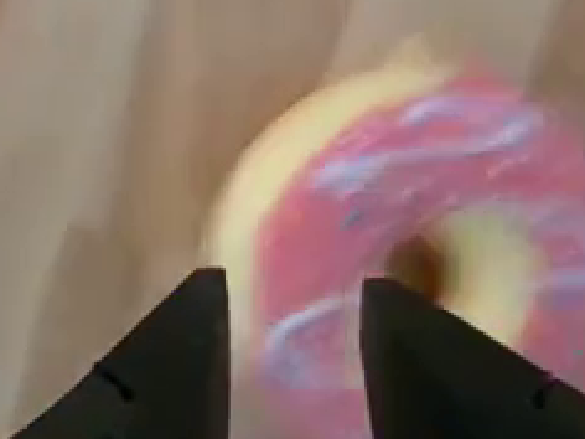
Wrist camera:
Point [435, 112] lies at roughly 0.16 m from the camera.
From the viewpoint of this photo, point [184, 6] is 0.16 m away.
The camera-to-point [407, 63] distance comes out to 0.17 m.
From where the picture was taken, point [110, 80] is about 0.16 m away.
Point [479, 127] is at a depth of 0.17 m.
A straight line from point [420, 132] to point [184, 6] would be 0.05 m long.
